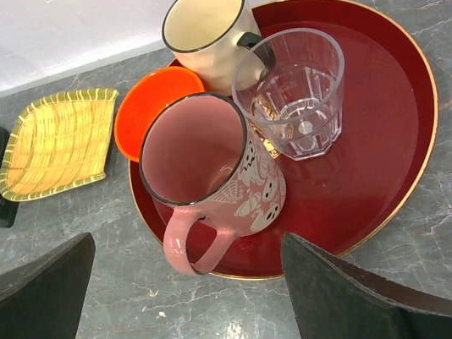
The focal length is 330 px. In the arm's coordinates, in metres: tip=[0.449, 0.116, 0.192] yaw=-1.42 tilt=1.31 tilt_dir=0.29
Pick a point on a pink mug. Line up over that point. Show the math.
Pink mug: pixel (206, 165)
Spot straight below the gripper: (273, 283)
Offset right in the image ≈ -0.043 m
Offset up in the image ≈ 0.106 m
Image right, in the arm's axes = (cos(yaw), sin(yaw)) = (cos(-1.42), sin(-1.42)) = (0.150, -0.989)
Image up, in the arm's axes = (-sin(yaw), cos(yaw)) = (0.989, 0.150)
Move = offset right · image right + offset up · image up = -0.043 · (0.150, -0.989) + 0.106 · (0.989, 0.150) = (0.098, 0.058) m
Goal = tip + move = (0.449, 0.116) + (0.098, 0.058) = (0.547, 0.174) m
Distance to move = √(0.098² + 0.058²) = 0.114 m
Already lined up (within 0.02 m)? 0.114 ≥ 0.02, so no
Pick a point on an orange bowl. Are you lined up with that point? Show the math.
Orange bowl: pixel (169, 84)
Spot straight below the gripper: (273, 283)
Offset right in the image ≈ -0.083 m
Offset up in the image ≈ 0.215 m
Image right, in the arm's axes = (cos(yaw), sin(yaw)) = (cos(-1.42), sin(-1.42)) = (0.150, -0.989)
Image up, in the arm's axes = (-sin(yaw), cos(yaw)) = (0.989, 0.150)
Move = offset right · image right + offset up · image up = -0.083 · (0.150, -0.989) + 0.215 · (0.989, 0.150) = (0.200, 0.114) m
Goal = tip + move = (0.449, 0.116) + (0.200, 0.114) = (0.649, 0.230) m
Distance to move = √(0.200² + 0.114²) = 0.230 m
Lined up (within 0.02 m)? 0.230 ≥ 0.02, so no
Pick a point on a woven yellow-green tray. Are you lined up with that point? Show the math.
Woven yellow-green tray: pixel (56, 151)
Spot straight below the gripper: (273, 283)
Offset right in the image ≈ -0.311 m
Offset up in the image ≈ 0.220 m
Image right, in the arm's axes = (cos(yaw), sin(yaw)) = (cos(-1.42), sin(-1.42)) = (0.150, -0.989)
Image up, in the arm's axes = (-sin(yaw), cos(yaw)) = (0.989, 0.150)
Move = offset right · image right + offset up · image up = -0.311 · (0.150, -0.989) + 0.220 · (0.989, 0.150) = (0.171, 0.341) m
Goal = tip + move = (0.449, 0.116) + (0.171, 0.341) = (0.620, 0.457) m
Distance to move = √(0.171² + 0.341²) = 0.381 m
Lined up (within 0.02 m)? 0.381 ≥ 0.02, so no
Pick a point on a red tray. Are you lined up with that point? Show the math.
Red tray: pixel (346, 192)
Spot straight below the gripper: (273, 283)
Offset right in the image ≈ 0.068 m
Offset up in the image ≈ 0.075 m
Image right, in the arm's axes = (cos(yaw), sin(yaw)) = (cos(-1.42), sin(-1.42)) = (0.150, -0.989)
Image up, in the arm's axes = (-sin(yaw), cos(yaw)) = (0.989, 0.150)
Move = offset right · image right + offset up · image up = 0.068 · (0.150, -0.989) + 0.075 · (0.989, 0.150) = (0.084, -0.056) m
Goal = tip + move = (0.449, 0.116) + (0.084, -0.056) = (0.533, 0.060) m
Distance to move = √(0.084² + (-0.056)²) = 0.101 m
Lined up (within 0.02 m)? 0.101 ≥ 0.02, so no
